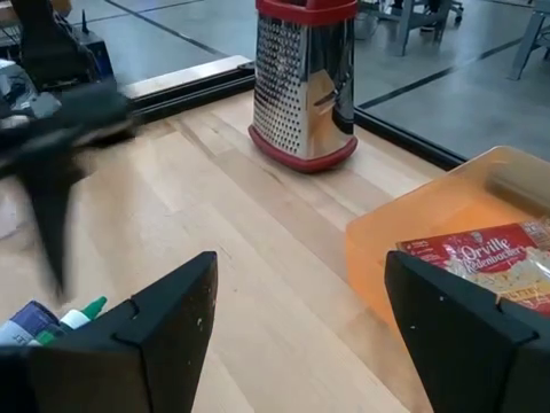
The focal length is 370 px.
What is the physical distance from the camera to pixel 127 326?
0.208ft

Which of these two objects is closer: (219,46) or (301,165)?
(301,165)

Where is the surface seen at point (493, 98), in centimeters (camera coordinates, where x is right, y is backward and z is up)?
(150.0, -255.1, 74.5)

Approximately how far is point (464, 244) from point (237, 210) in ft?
0.823

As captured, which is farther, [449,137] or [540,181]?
[449,137]

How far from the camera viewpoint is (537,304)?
329 mm

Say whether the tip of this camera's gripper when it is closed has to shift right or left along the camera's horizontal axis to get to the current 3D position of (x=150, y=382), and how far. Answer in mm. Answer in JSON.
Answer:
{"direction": "left", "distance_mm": 30}

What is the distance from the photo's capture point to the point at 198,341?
0.087 meters

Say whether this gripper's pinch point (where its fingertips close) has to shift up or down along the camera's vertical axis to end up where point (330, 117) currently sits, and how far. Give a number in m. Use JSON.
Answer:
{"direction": "up", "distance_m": 0.132}

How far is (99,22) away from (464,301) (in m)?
4.664

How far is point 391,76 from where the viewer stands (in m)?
2.880

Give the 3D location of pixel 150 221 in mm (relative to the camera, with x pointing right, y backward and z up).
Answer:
(-148, -441, -18)

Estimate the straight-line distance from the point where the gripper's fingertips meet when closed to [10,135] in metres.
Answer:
0.162

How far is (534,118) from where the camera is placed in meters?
2.313

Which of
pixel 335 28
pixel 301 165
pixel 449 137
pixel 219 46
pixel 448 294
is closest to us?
pixel 448 294

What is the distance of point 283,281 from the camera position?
36.9cm

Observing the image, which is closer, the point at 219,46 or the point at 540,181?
the point at 540,181

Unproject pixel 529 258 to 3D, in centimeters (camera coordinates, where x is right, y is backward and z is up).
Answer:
(24.6, -35.9, -5.0)

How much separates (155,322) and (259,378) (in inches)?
10.20

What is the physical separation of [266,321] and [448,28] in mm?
4307

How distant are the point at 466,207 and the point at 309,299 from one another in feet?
0.752

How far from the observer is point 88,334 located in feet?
0.200

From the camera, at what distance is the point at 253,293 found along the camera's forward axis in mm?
360

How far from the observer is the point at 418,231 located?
40.7 cm

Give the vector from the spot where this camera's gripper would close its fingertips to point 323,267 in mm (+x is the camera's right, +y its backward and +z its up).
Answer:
(40, -272, -45)

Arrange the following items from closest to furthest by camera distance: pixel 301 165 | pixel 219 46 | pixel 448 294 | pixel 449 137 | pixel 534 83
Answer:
pixel 448 294
pixel 301 165
pixel 449 137
pixel 534 83
pixel 219 46

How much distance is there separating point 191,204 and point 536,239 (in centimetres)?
38.0
